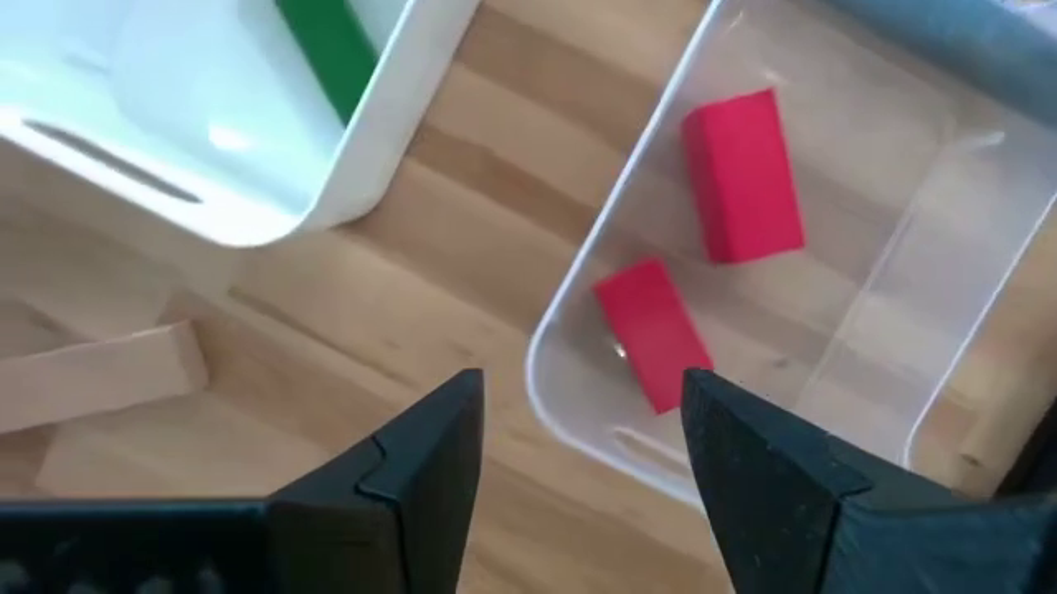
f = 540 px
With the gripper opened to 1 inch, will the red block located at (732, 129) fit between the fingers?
No.
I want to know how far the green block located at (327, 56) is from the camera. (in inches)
Approx. 8.3 inches.
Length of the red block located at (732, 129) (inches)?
Approx. 2.4 inches.
